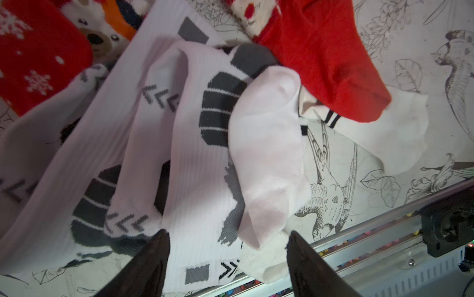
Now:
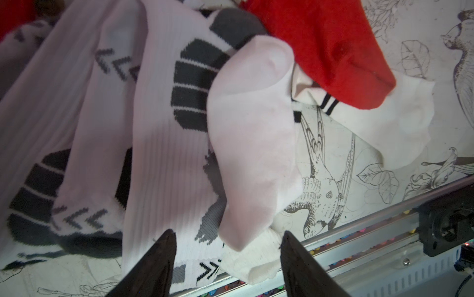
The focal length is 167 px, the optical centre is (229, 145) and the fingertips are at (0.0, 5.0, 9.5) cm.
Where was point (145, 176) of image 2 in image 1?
[178, 186]
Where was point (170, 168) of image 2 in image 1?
[198, 179]
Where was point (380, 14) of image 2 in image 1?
[374, 39]
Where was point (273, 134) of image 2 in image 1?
[283, 146]
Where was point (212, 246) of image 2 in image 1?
[232, 248]
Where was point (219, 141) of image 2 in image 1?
[238, 155]
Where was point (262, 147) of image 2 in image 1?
[274, 158]
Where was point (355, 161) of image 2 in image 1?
[358, 169]
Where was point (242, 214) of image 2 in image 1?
[259, 218]
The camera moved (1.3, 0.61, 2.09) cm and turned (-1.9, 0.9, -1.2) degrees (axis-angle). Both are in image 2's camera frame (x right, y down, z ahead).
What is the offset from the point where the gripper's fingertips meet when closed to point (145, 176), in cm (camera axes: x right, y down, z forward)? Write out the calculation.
Match in image 1: (178, 186)
Lens distortion: small
Corrected for the turn = (178, 186) rotated by (1.9, -0.9, 1.2) degrees = (175, 179)
Disparity in x = 175 - 145 = 30 px
Pixels from centre = 175 - 229 = -54 px
Depth = (focal length × move right - pixels from centre × move ahead) / disparity = (167 × 1.3 - (-54) × 2.09) / 30 = (217.1 - (-112.86)) / 30 = 329.96 / 30 = 11.0 cm
Right of the camera = (x - centre x) × depth / focal length = (145 - 229) × 11.0 / 167 = -5.5 cm
Down from the camera = (y - centre y) × depth / focal length = (176 - 145) × 11.0 / 167 = 2.0 cm
From the fingertips = (right, down, depth) - fingertips = (-5.5, 2.0, 11.0) - (0.0, 5.0, 9.5) = (-5.5, -3.0, 1.5) cm
Would the fingertips close on that exact spot? no
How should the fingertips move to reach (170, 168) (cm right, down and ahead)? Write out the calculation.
Match in image 1: (198, 179)
Lens distortion: small
Corrected for the turn = (198, 179) rotated by (1.9, -0.9, 1.2) degrees = (195, 173)
Disparity in x = 195 - 170 = 25 px
Pixels from centre = 195 - 229 = -34 px
Depth = (focal length × move right - pixels from centre × move ahead) / disparity = (167 × 1.3 - (-34) × 2.09) / 25 = (217.1 - (-71.06)) / 25 = 288.16 / 25 = 11.5 cm
Right of the camera = (x - centre x) × depth / focal length = (170 - 229) × 11.5 / 167 = -4.1 cm
Down from the camera = (y - centre y) × depth / focal length = (168 - 145) × 11.5 / 167 = 1.6 cm
From the fingertips = (right, down, depth) - fingertips = (-4.1, 1.6, 11.5) - (0.0, 5.0, 9.5) = (-4.1, -3.4, 2.0) cm
Would the fingertips close on that exact spot? no
